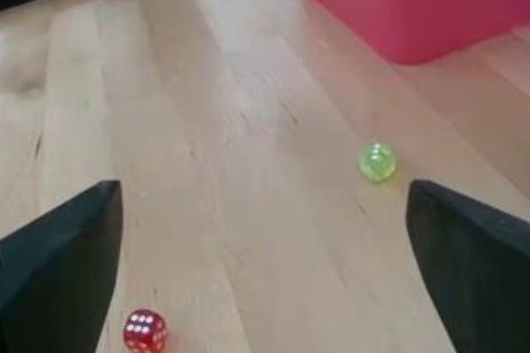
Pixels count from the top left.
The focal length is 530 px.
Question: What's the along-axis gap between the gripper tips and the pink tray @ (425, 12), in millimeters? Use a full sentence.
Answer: Projected onto the approach axis, the distance from the fingertips to the pink tray @ (425, 12) comes to 227 mm.

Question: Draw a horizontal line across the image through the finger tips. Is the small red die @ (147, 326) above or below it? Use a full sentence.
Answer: The small red die @ (147, 326) appears below the finger tips in the image.

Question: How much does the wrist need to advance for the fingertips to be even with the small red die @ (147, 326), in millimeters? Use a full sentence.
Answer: Ignoring sideways offset, the small red die @ (147, 326) is ahead of the fingertips along the tool axis by 78 mm.

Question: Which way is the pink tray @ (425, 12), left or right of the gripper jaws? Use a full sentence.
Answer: The pink tray @ (425, 12) lies to the gripper's right.

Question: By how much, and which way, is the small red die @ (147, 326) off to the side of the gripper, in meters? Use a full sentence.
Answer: Relative to the jaws, the side-to-side position of the small red die @ (147, 326) is 0.042 m left.

